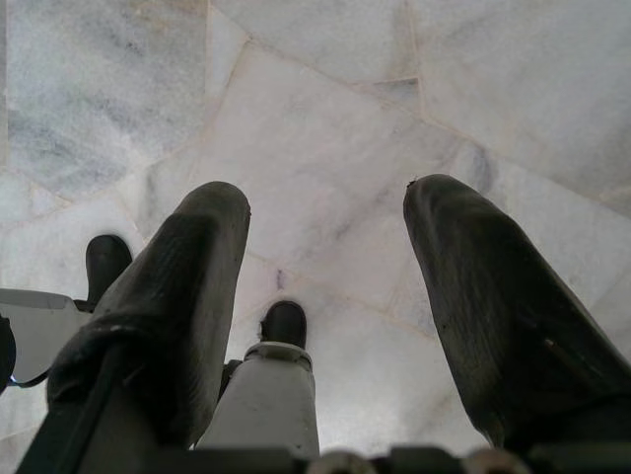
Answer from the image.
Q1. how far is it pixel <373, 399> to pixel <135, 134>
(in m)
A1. 0.571

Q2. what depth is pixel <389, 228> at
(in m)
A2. 0.636

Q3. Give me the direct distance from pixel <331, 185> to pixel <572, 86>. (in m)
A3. 0.432

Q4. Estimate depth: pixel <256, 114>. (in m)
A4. 0.629

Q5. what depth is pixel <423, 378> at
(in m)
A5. 0.639

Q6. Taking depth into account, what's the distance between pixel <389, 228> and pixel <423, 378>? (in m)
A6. 0.249

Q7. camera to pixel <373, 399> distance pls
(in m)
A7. 0.641

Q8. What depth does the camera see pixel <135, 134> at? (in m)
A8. 0.627

